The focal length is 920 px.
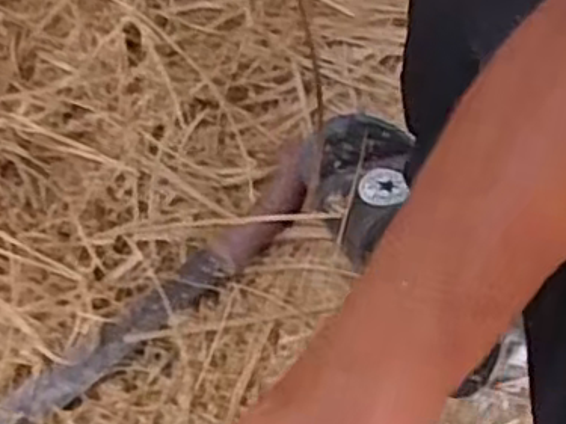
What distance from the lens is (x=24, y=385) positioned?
74.1 centimetres

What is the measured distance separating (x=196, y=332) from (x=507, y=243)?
473 millimetres

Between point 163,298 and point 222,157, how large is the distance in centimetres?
14.2

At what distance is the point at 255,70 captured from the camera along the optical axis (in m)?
0.856

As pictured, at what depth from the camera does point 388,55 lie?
841 mm

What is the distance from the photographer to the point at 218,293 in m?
0.782

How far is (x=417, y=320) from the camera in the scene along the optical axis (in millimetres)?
300

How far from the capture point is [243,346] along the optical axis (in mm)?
766

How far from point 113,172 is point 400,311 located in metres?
0.527

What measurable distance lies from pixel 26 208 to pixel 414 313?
1.794 feet

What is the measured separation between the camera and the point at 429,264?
30.5cm

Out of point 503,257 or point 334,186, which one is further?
point 334,186

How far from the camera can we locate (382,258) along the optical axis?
30.3cm

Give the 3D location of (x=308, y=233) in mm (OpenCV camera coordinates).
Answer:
(23, 18, 806)

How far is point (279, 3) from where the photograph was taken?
0.815 metres

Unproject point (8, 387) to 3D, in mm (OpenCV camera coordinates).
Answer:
(-210, 135, 743)

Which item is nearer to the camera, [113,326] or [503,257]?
[503,257]

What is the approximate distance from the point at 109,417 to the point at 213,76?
0.295 m

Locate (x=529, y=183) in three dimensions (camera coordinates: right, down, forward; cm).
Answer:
(8.5, -1.0, 31.3)

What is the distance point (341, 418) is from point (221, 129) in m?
0.560
